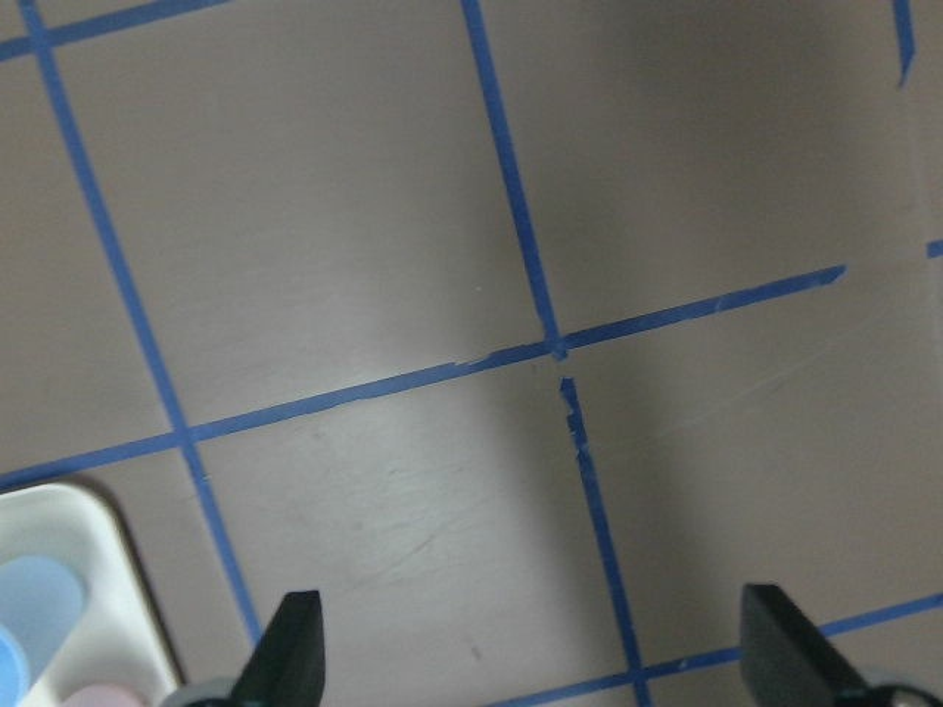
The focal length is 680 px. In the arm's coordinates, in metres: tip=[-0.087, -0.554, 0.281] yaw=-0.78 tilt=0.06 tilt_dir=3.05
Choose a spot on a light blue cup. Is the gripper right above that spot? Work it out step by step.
Light blue cup: at (40, 592)
Going straight down, the gripper lands at: (517, 377)
Error right in the picture ≈ -0.312 m
Error up in the picture ≈ -0.133 m
Picture right, in the arm's axes = (cos(yaw), sin(yaw)) = (cos(-0.78), sin(-0.78)) = (0.711, -0.703)
Picture up, in the arm's axes = (-sin(yaw), cos(yaw)) = (0.703, 0.711)
Move = error right × picture right + error up × picture up = -0.312 × (0.711, -0.703) + (-0.133) × (0.703, 0.711) = (-0.315, 0.125) m
Goal = tip + move = (-0.087, -0.554) + (-0.315, 0.125) = (-0.402, -0.429) m
Length of the move = √((-0.315)² + 0.125²) = 0.339 m
Lined up (within 0.02 m)? 0.339 ≥ 0.02, so no
